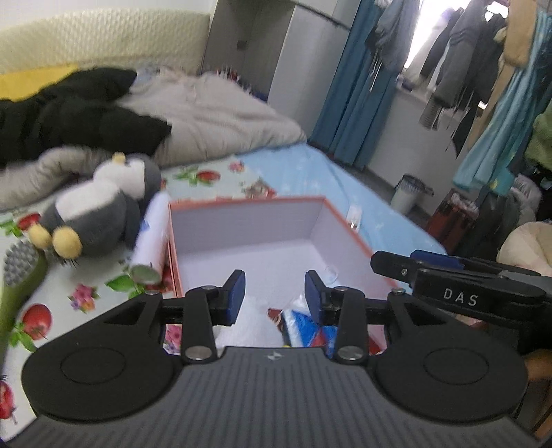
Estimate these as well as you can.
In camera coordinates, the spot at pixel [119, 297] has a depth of 35.5 cm.
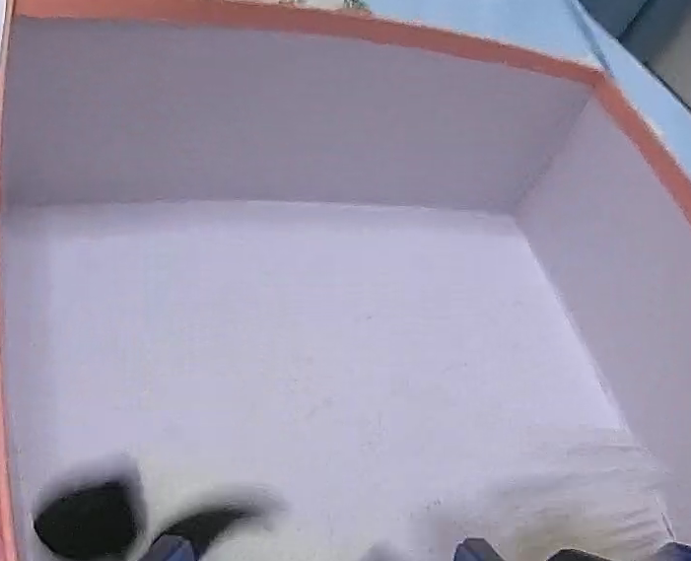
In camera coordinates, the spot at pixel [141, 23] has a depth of 28.1 cm.
